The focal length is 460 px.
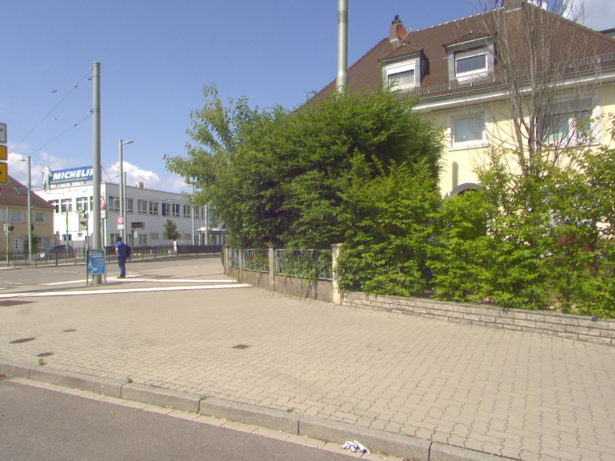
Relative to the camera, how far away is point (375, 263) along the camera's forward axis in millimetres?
9009

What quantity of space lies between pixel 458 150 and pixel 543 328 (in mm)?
11999

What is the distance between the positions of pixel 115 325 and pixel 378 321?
14.7ft

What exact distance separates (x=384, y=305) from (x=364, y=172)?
2.60 m

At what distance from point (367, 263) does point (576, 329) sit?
3.67 metres

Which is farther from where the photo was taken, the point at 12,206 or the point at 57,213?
the point at 57,213

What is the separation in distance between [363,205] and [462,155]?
33.0ft

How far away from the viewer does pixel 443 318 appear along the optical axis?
25.0 ft

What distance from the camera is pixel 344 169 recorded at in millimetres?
9919

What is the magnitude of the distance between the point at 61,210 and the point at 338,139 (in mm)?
67055

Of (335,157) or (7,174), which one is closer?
(335,157)

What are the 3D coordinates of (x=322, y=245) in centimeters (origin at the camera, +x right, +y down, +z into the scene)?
(33, 33, 1059)

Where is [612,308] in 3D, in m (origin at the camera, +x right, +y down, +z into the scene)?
(3.69, 0.92, 6.02)

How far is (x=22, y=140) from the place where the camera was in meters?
13.3

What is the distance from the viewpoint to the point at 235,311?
9.01m

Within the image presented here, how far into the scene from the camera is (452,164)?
58.0 feet

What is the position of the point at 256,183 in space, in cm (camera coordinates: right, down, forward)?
(-134, -118, 1180)

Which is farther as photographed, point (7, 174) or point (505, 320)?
point (7, 174)

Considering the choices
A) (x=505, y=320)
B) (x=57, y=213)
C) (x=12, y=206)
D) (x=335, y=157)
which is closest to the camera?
(x=505, y=320)

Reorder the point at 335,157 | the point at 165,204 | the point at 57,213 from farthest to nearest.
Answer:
the point at 165,204, the point at 57,213, the point at 335,157

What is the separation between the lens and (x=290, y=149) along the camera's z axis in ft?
34.0

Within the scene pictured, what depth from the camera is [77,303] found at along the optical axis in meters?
10.4

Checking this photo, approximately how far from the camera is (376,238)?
9457 millimetres
